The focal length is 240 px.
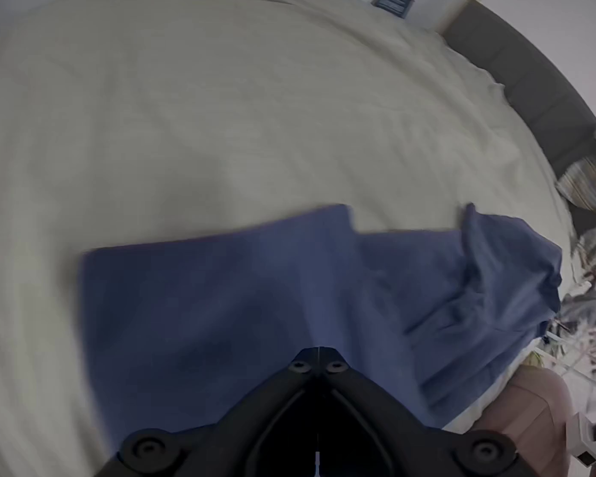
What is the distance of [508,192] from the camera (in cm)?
30.7

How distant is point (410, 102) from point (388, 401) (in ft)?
1.156

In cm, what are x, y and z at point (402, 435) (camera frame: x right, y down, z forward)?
(2.6, 5.0, 4.4)

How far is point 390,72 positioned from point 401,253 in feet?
0.971

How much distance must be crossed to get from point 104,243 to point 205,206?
0.067 m

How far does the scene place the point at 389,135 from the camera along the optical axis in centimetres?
23.6

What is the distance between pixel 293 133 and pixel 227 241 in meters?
0.107

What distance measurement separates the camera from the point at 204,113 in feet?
0.554

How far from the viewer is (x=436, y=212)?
22.1 cm

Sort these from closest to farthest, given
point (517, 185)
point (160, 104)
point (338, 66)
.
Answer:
1. point (160, 104)
2. point (338, 66)
3. point (517, 185)

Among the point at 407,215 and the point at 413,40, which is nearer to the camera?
the point at 407,215

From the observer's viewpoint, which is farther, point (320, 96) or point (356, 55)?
point (356, 55)

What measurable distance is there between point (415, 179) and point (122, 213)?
0.830 ft

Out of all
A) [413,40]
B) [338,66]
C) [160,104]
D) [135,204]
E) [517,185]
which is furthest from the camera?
[413,40]

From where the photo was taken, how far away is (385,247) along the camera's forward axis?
0.182m

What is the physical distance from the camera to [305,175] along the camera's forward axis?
0.179 meters

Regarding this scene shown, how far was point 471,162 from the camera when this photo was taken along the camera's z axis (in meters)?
0.287

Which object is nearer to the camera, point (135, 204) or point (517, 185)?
point (135, 204)

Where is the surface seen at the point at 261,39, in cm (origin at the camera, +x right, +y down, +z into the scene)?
(-4.9, -24.3, 23.4)

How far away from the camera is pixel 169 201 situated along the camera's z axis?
0.137m

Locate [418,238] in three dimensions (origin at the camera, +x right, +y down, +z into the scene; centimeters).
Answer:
(10.5, 0.0, 19.4)

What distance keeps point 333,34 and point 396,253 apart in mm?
361

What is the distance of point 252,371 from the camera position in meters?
0.116
